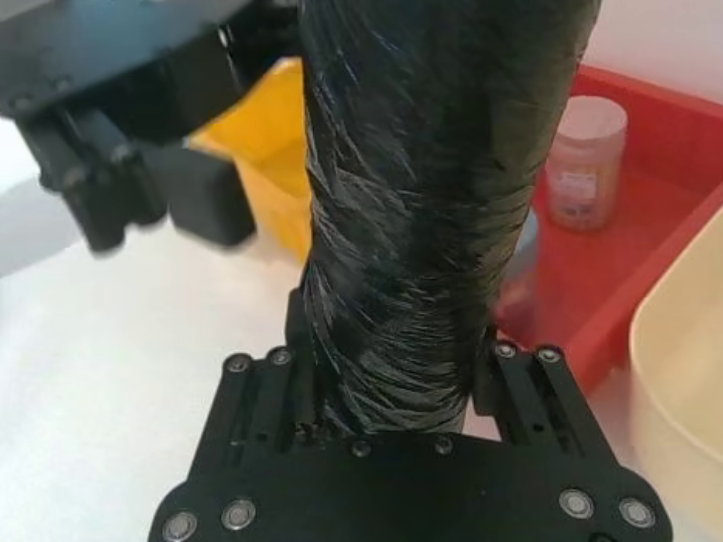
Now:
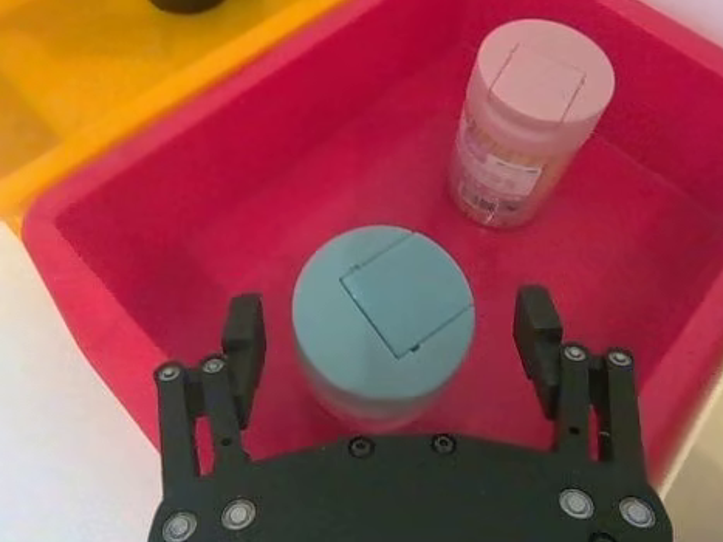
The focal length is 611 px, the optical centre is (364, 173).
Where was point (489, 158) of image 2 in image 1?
[563, 175]
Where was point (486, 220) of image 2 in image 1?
[580, 227]
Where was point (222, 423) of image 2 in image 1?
on the gripper
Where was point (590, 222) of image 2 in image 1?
[648, 223]
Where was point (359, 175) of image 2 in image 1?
hidden
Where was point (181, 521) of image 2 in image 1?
on the gripper
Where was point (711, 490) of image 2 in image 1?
out of view
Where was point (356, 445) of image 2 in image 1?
on the gripper
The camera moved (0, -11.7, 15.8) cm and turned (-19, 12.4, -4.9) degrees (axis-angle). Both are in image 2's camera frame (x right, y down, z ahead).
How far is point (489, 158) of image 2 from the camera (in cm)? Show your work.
In image 1: (563, 175)
Lens distortion: small
With the camera's turn undone = (563, 175) rotated by (19, -12.4, 4.9) degrees = (438, -19)
Shift in y = -19 - 158 = -177 px
Pixels from centre = -19 - 173 = -192 px
Depth = (focal length · move down - pixels from centre · move ahead) / shift = (611 · (-11.7) - (-192) · 15.8) / (-177) = (-7148.7 - (-3033.6)) / (-177) = -4115.1 / (-177) = 23.2 cm
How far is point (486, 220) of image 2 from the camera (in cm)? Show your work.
In image 1: (580, 227)
Lens distortion: small
With the camera's turn undone = (580, 227) rotated by (19, -12.4, 4.9) degrees = (445, 36)
Shift in y = 36 - 220 = -184 px
Pixels from centre = 36 - 173 = -137 px
Depth = (focal length · move down - pixels from centre · move ahead) / shift = (611 · (-11.7) - (-137) · 15.8) / (-184) = (-7148.7 - (-2164.6)) / (-184) = -4984.1 / (-184) = 27.1 cm
